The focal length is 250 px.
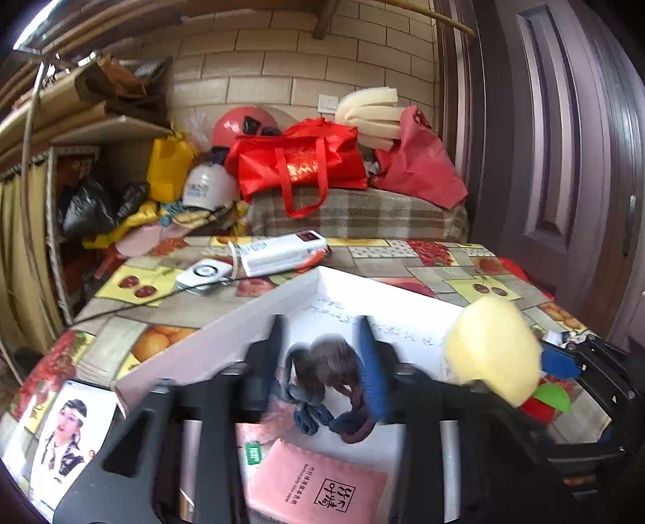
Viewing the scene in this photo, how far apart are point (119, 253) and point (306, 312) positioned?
776 millimetres

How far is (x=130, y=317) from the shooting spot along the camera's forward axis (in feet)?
0.79

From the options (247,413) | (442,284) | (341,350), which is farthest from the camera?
(442,284)

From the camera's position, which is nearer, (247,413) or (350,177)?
(247,413)

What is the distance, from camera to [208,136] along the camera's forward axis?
0.73 metres

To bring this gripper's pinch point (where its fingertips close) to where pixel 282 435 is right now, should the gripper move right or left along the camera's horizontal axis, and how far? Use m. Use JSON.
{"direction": "left", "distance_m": 0.024}

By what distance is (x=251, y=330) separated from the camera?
9.69 inches

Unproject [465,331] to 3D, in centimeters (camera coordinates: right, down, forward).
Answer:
(7.2, 3.3, 10.4)

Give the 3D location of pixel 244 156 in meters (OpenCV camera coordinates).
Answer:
(-0.210, -0.304, 0.635)

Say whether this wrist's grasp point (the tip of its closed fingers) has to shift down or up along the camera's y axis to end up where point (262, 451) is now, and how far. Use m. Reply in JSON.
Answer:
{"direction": "down", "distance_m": 0.082}

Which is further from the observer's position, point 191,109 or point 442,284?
point 191,109

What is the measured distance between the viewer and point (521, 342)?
0.291ft

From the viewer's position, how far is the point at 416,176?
69.6cm

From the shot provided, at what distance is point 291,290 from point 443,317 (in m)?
0.20

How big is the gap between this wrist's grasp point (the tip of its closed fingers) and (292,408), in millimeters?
60

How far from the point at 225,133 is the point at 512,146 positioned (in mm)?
1070

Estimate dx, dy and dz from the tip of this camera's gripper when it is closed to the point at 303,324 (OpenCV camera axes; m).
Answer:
(-0.018, 0.036, 0.157)

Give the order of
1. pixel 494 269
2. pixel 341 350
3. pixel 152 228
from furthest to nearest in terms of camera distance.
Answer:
pixel 152 228 → pixel 494 269 → pixel 341 350

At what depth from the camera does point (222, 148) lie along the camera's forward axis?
726 mm

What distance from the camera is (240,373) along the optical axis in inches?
2.96

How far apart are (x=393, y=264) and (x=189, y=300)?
387mm

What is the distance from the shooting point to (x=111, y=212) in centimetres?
60.9

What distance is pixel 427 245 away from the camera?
0.59 m

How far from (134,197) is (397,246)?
0.84 meters

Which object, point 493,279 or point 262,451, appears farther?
point 493,279

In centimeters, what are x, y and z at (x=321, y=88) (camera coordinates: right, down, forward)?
(1.1, -74.4, 86.5)

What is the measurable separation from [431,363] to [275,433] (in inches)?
7.07
